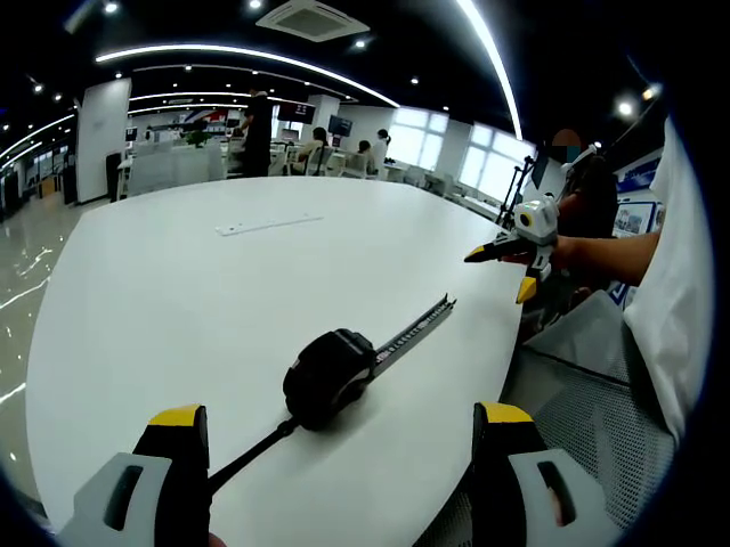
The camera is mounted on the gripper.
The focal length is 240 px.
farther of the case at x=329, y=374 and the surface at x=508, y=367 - the surface at x=508, y=367
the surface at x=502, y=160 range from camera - 4129 millimetres
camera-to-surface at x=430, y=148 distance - 5168 millimetres
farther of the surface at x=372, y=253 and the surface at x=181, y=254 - the surface at x=372, y=253
